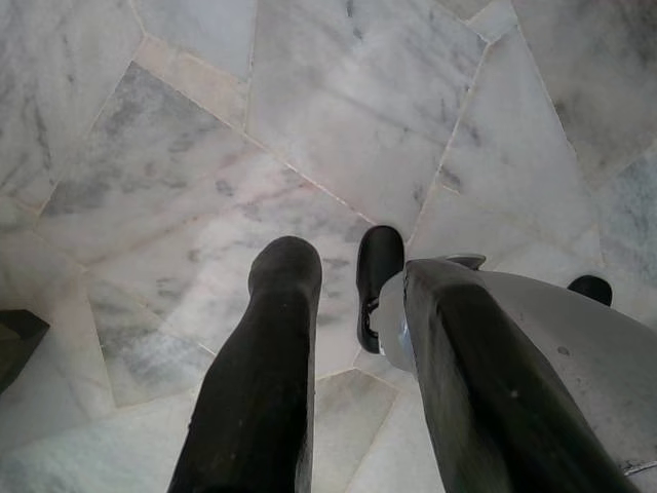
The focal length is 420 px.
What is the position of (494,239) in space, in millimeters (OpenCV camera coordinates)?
(245, -9, 626)

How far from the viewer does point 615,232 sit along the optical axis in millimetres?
621

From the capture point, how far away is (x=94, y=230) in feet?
2.08

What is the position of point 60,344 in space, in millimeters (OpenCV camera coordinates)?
(-427, 155, 654)

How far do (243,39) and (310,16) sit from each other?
102 millimetres

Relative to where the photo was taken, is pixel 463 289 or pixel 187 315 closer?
pixel 463 289

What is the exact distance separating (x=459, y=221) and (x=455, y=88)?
0.634 ft

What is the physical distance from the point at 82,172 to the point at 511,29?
2.191ft

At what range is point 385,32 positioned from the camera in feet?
1.97

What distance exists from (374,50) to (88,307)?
1.911ft

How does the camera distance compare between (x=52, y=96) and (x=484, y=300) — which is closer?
(x=484, y=300)

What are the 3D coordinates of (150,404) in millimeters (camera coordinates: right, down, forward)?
(-287, 252, 661)

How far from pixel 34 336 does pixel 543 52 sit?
2.789 feet

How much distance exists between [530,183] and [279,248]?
0.61m

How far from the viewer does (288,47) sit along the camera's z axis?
0.60 meters

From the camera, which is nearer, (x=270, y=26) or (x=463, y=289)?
(x=463, y=289)

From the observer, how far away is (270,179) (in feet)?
2.04

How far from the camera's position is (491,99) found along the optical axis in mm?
606

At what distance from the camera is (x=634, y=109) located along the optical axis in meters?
0.60

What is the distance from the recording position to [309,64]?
60.5 centimetres

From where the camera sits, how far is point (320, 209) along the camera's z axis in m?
0.62
